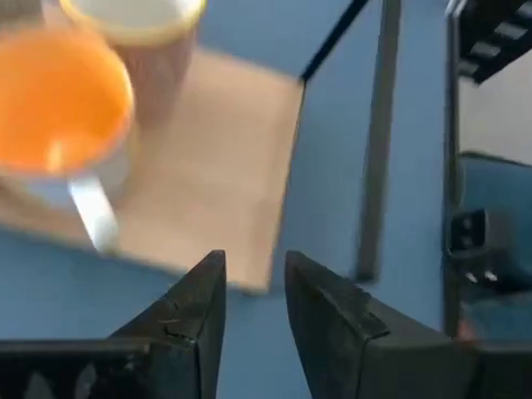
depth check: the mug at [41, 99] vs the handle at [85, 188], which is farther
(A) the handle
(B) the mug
B

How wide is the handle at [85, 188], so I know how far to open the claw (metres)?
0.016 m

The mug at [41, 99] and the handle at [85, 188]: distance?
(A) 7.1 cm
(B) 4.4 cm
A

